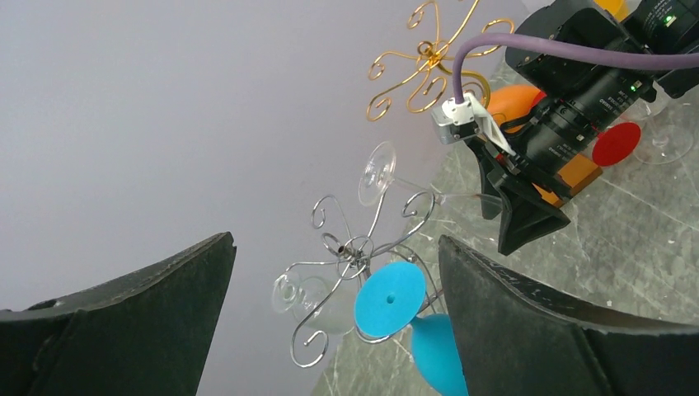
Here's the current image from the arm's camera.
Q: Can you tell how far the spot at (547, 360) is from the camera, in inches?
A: 2.7 in
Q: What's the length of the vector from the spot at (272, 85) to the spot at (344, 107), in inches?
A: 6.2 in
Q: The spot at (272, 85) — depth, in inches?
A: 26.2 in
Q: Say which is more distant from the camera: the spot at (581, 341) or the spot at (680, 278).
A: The spot at (680, 278)
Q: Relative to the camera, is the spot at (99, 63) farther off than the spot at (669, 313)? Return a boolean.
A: True
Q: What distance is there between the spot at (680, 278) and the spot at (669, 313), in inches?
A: 1.8 in
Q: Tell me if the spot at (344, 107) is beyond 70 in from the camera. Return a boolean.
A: False
